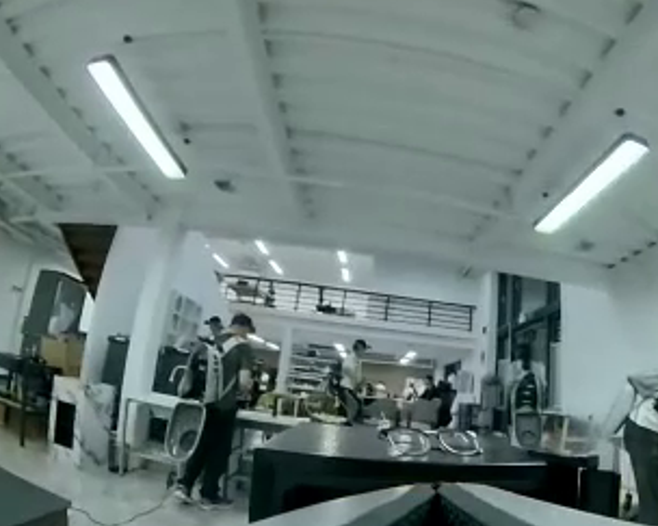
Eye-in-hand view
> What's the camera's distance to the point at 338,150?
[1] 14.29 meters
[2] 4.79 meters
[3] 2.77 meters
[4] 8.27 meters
3
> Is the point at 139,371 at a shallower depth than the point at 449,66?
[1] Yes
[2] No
2
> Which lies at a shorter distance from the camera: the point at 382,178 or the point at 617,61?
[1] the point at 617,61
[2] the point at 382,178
1
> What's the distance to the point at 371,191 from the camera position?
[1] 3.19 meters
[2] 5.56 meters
1
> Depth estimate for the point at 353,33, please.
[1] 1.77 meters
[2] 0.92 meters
1
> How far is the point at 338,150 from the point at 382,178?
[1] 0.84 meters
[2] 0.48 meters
2
